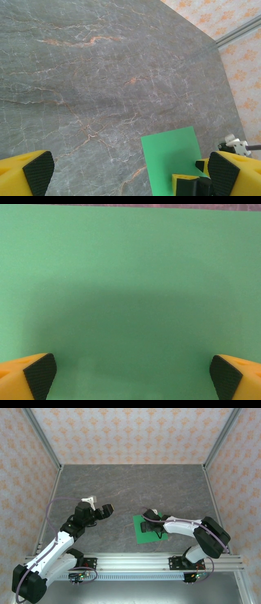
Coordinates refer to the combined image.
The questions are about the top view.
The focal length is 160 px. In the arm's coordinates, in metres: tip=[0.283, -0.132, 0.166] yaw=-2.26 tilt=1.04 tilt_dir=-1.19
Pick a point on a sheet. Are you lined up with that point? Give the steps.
Sheet: at (169, 153)
Going straight down, the gripper lands at: (55, 163)
Error right in the image: about 0.227 m
Error up in the image: about 0.022 m
Image right, in the arm's axes = (cos(yaw), sin(yaw)) = (cos(-2.26), sin(-2.26)) = (-0.636, -0.772)
Image up, in the arm's axes = (-sin(yaw), cos(yaw)) = (0.772, -0.636)
Move = error right * image right + error up * image up = 0.227 * (-0.636, -0.772) + 0.022 * (0.772, -0.636) = (-0.127, -0.189) m
Goal = tip + move = (0.283, -0.132) + (-0.127, -0.189) = (0.156, -0.321) m
Distance to move = sqrt((-0.127)^2 + (-0.189)^2) = 0.228 m
Lined up (within 0.02 m)? 0.228 >= 0.02, so no
